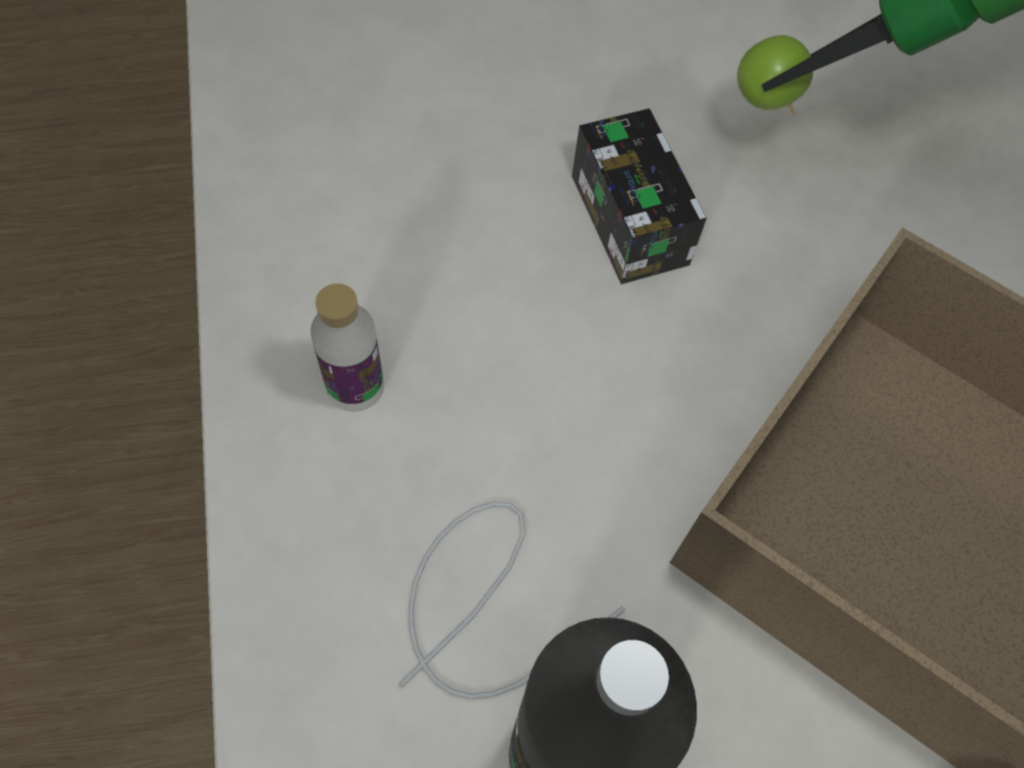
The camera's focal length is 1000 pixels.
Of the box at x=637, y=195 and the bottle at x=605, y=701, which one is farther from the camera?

box

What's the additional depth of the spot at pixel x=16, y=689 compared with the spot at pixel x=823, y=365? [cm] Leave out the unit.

63.7

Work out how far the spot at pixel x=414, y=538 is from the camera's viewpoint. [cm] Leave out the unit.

78.4

